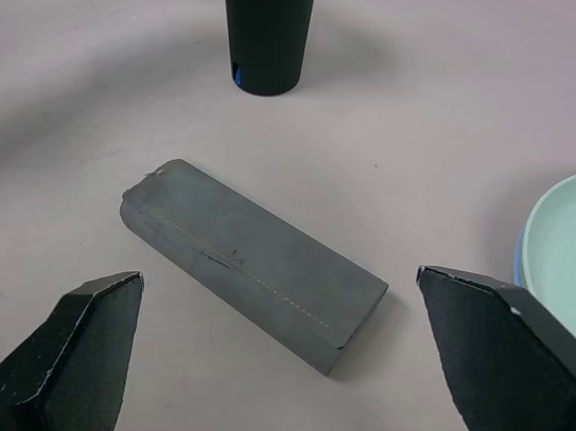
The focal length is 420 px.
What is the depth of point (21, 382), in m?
0.06
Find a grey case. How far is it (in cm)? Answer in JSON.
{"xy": [295, 287], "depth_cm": 21.3}
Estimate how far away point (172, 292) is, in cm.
24.2
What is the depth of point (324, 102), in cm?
34.1
